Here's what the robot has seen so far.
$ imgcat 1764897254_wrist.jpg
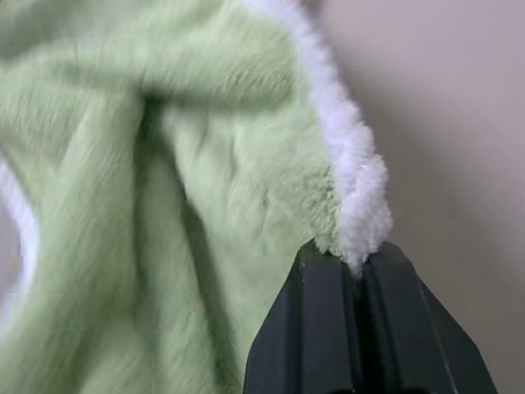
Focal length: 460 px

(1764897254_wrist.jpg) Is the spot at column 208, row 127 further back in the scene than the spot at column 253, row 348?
yes
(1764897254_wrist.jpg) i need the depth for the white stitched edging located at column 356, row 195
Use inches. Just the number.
3.3
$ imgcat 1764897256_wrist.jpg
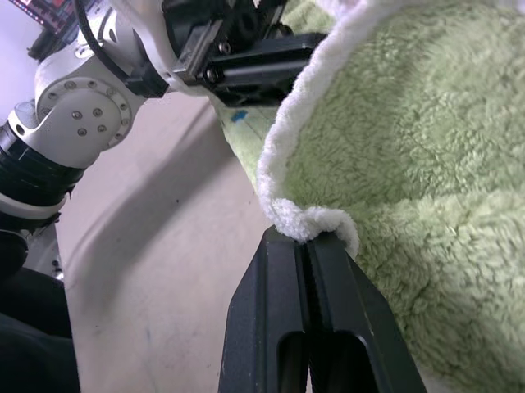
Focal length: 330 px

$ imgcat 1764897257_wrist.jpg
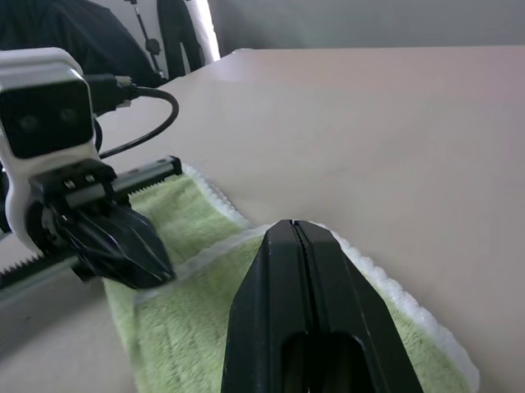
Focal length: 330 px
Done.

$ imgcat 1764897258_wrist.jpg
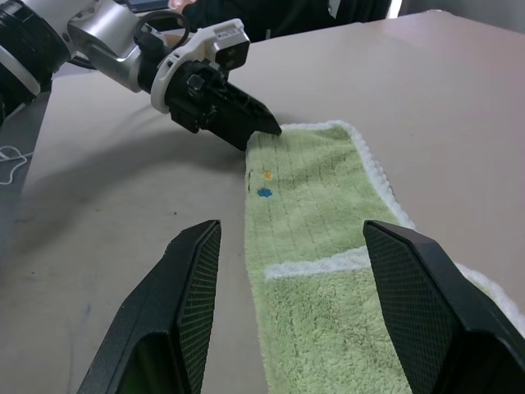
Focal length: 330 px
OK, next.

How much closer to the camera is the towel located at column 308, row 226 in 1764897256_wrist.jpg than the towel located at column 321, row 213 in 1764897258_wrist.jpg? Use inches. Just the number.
7.1
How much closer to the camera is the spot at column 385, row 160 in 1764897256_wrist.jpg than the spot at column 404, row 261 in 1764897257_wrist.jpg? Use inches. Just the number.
4.4
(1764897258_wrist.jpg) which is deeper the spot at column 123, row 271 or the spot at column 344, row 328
spot at column 123, row 271
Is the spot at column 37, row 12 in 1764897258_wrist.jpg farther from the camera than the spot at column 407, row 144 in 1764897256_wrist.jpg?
yes
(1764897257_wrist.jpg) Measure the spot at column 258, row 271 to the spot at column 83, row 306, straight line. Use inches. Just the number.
8.8
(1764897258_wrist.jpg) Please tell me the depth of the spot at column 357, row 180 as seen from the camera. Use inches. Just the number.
11.2
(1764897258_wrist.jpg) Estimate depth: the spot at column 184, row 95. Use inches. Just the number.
11.9
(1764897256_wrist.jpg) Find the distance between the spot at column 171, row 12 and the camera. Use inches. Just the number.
5.5
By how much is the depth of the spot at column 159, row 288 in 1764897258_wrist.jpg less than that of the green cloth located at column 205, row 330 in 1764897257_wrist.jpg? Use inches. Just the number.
4.6
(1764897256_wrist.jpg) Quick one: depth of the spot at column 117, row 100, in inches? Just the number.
8.3
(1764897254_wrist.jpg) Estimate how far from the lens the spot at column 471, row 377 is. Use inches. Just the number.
2.4
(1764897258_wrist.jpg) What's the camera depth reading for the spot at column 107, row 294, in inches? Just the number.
8.6
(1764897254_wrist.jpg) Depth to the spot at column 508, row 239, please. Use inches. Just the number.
5.6
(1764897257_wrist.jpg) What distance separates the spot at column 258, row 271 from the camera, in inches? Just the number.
2.8
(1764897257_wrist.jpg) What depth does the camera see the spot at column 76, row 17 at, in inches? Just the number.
32.1
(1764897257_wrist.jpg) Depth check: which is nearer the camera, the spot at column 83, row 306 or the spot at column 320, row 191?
spot at column 83, row 306
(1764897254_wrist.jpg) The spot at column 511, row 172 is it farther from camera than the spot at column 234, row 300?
yes
